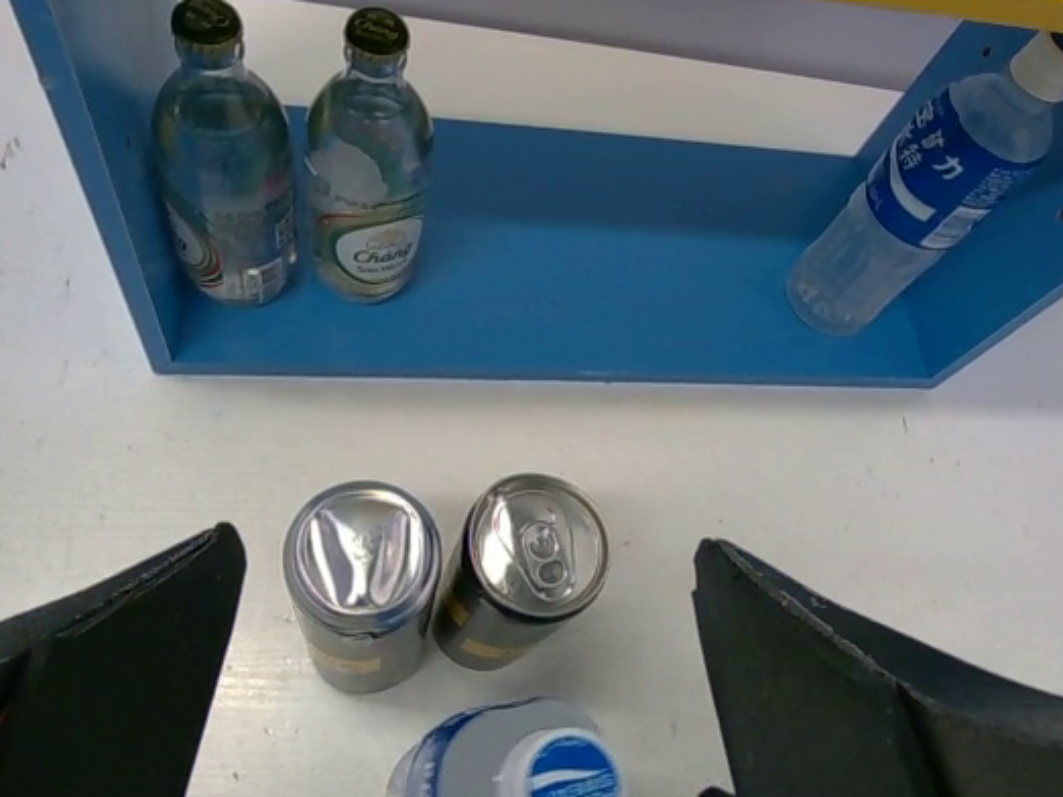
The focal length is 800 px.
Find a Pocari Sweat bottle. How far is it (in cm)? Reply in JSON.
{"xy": [980, 137], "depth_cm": 39.5}
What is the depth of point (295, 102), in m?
0.542
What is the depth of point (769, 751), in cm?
10.9
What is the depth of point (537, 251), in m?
0.521
